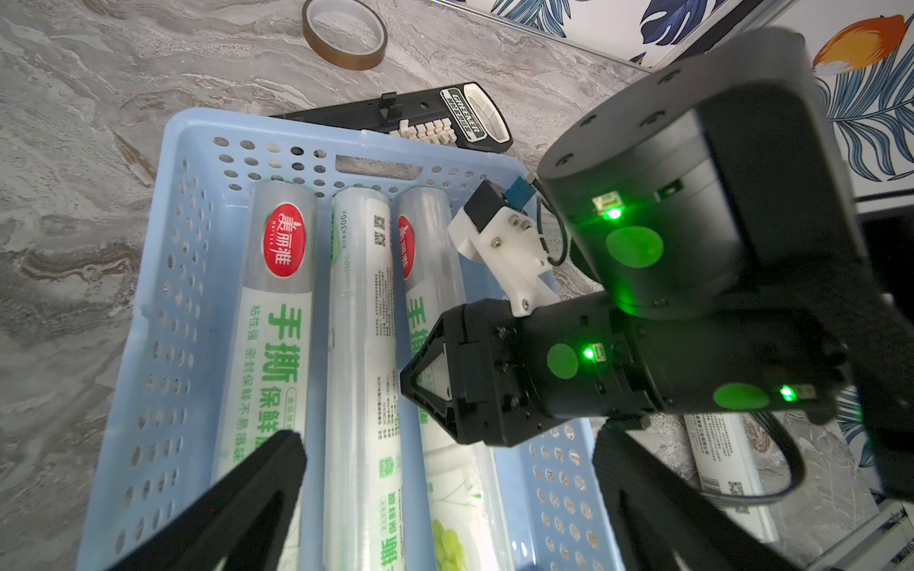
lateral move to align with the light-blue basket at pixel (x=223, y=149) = left 15 cm
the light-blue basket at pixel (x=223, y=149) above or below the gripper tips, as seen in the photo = above
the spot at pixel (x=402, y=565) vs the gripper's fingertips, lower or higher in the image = lower
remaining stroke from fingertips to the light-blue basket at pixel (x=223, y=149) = 15 cm
